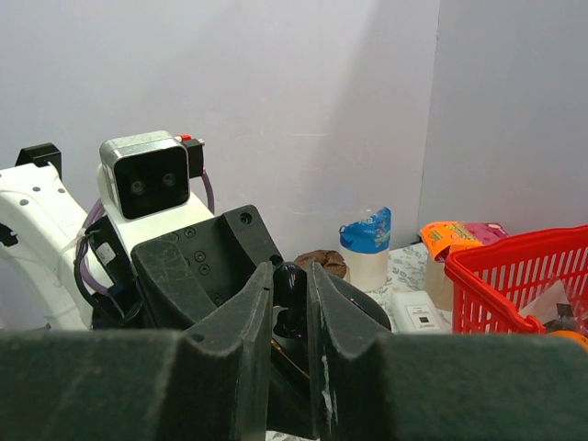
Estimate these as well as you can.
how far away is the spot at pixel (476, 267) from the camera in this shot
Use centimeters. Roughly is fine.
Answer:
about 50 cm
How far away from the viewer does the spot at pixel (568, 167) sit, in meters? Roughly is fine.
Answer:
about 0.64 m
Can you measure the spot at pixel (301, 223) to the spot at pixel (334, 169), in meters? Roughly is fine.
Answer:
about 0.16 m
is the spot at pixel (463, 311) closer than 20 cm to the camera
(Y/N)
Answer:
N
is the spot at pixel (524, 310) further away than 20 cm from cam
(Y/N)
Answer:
Y
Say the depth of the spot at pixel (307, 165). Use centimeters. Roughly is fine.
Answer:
about 84 cm
